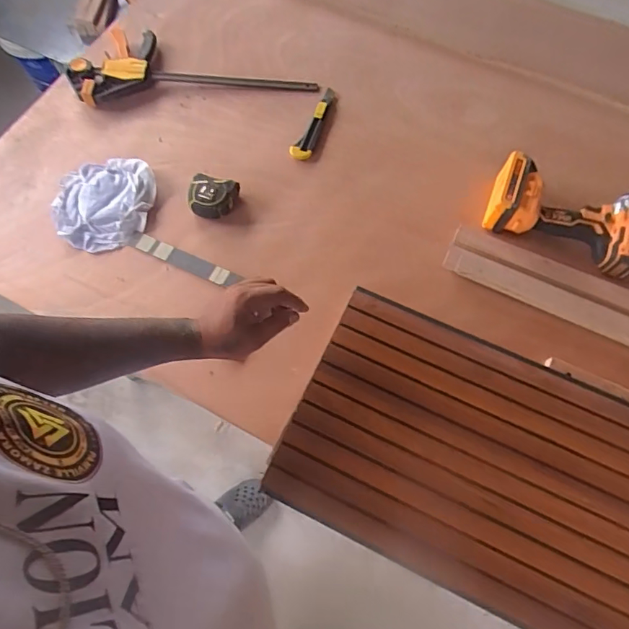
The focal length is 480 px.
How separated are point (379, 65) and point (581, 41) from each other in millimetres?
524

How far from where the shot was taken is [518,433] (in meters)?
0.621

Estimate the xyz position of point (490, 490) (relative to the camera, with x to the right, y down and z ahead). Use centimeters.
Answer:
(21.7, 21.6, 59.1)

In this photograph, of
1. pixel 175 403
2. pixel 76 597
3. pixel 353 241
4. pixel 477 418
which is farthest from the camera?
pixel 175 403

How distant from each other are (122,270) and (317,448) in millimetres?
424

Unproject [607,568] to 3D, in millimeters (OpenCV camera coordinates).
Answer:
(340, 294, 557)

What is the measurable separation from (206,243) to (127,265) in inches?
5.16

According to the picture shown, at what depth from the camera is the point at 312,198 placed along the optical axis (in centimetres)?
82.4

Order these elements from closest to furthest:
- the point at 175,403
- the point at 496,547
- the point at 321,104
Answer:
the point at 496,547
the point at 321,104
the point at 175,403

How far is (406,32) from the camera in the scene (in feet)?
3.260

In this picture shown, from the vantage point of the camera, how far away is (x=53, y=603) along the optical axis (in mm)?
219

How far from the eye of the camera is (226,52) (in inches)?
38.19

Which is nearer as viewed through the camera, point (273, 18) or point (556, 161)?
point (556, 161)

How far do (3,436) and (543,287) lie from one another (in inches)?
27.56

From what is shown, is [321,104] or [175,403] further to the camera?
[175,403]

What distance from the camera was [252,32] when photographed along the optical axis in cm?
95.5

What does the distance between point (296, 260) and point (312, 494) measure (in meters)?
0.355

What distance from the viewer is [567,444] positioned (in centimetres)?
61.1

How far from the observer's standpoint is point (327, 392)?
650 millimetres

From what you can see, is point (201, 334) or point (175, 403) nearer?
point (201, 334)

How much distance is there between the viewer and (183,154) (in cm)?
87.5

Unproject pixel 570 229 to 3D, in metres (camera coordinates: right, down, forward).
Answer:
(0.395, -0.132, 0.742)

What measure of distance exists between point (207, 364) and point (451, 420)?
13.75 inches
